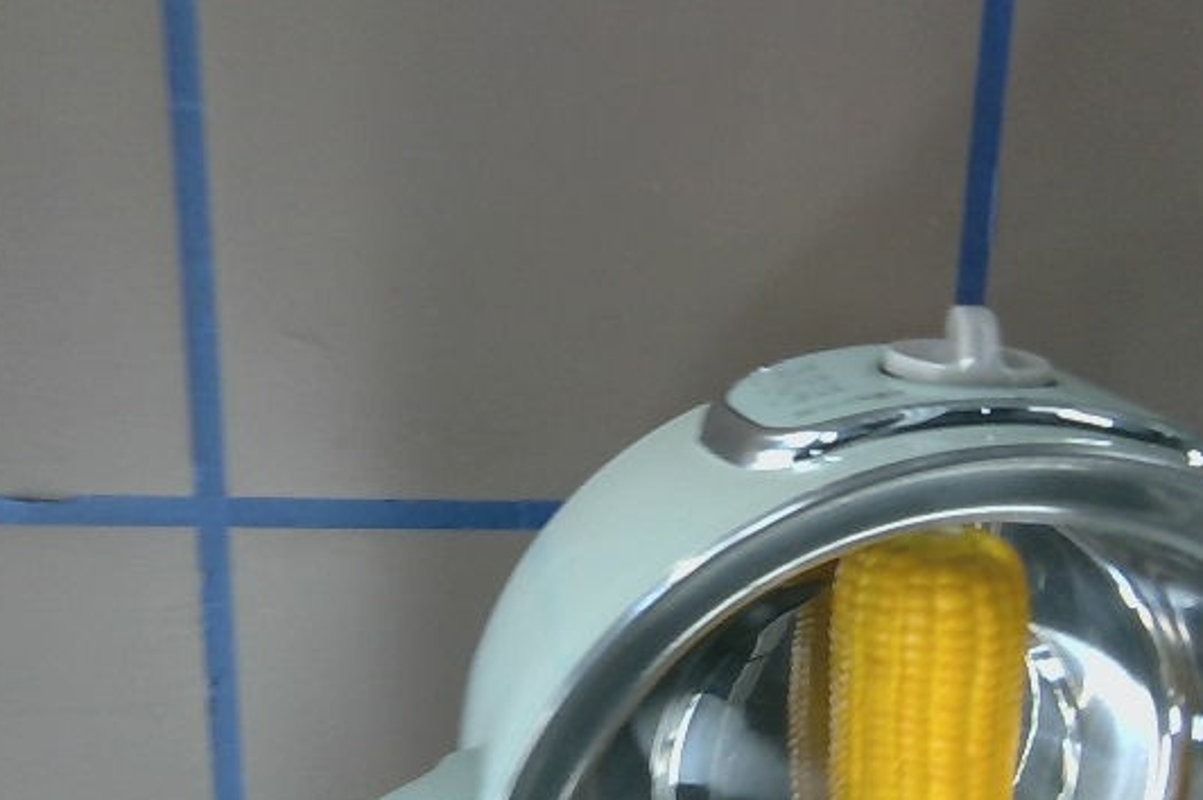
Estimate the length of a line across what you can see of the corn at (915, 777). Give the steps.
Physical size ≈ 4.4 cm
Opposite edges: (829, 769), (1011, 788)
Size in the image = √((1011 - 829)² + (788 - 769)²) = 183 px
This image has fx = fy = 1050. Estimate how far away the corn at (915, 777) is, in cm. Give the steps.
Distance from the camera = focal length × physical size / size in the image = 1050 × 4.4 / 183 = 25.2 cm
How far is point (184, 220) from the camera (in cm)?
30.1
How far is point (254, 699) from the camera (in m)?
0.34
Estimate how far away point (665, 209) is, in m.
0.31
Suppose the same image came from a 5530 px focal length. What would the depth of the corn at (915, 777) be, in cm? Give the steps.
Distance from the camera = focal length × physical size / size in the image = 5530 × 4.4 / 183 = 133.0 cm
